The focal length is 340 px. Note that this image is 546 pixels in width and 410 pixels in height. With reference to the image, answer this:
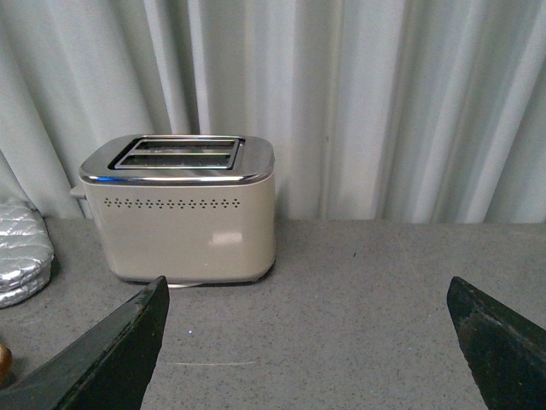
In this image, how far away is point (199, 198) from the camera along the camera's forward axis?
41.3 centimetres

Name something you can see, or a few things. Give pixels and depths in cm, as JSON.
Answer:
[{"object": "pale curtain", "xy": [384, 102], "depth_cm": 53.6}, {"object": "toaster", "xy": [183, 214], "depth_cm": 42.3}]

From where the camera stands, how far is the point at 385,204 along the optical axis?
0.671 metres

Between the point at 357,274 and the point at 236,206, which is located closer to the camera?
the point at 236,206

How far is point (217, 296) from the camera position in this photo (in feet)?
1.573

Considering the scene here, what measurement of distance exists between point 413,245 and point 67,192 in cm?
64.4

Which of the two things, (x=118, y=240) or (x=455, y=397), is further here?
(x=118, y=240)

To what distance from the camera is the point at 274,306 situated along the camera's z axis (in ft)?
1.524

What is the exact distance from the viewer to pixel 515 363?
7.5 centimetres

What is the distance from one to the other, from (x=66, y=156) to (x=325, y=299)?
1.744ft

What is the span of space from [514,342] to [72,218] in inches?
29.31

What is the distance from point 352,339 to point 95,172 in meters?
0.374

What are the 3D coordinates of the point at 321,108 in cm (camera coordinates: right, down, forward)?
(8.1, -17.1, 57.4)

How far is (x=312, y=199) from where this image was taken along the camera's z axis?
0.660 m

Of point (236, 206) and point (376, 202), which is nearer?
point (236, 206)

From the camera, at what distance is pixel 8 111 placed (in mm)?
545

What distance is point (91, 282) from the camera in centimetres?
50.8

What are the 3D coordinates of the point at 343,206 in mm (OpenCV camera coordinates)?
(137, -6, 667)
